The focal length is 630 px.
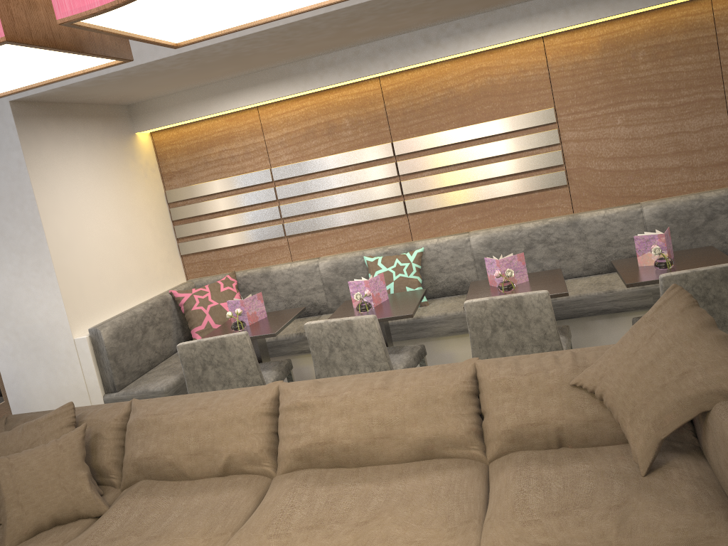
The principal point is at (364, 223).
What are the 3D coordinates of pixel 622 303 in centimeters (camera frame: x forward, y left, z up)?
(353, -145, -45)

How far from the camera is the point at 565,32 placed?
391 centimetres

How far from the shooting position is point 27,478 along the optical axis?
2.32 m

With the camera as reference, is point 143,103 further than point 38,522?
Yes

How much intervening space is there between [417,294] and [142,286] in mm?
1943

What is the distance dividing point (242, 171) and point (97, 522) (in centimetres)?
271

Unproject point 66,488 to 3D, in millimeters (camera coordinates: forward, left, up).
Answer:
(2348, 1111, -988)

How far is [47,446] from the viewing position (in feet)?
7.96

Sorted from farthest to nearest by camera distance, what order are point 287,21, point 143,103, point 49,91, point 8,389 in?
point 143,103 > point 8,389 > point 49,91 > point 287,21

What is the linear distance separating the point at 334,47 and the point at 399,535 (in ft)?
9.50

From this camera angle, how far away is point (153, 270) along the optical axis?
14.5 feet

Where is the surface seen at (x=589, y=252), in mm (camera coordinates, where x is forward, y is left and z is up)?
(3913, -1401, -182)

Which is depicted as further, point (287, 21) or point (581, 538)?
point (287, 21)

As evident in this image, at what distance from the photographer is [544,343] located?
277 cm

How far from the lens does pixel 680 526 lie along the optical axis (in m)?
1.62

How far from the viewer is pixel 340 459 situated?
7.46 feet

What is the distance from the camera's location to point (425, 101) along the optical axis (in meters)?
4.18

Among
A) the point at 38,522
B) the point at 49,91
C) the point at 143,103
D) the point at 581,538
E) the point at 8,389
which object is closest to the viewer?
the point at 581,538

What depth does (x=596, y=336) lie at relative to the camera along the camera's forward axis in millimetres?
3706

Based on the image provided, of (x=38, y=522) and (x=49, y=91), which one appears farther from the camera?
(x=49, y=91)

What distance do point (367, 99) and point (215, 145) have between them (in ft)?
3.89

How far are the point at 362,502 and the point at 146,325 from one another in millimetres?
2361

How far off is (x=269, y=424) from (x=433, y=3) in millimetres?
2198
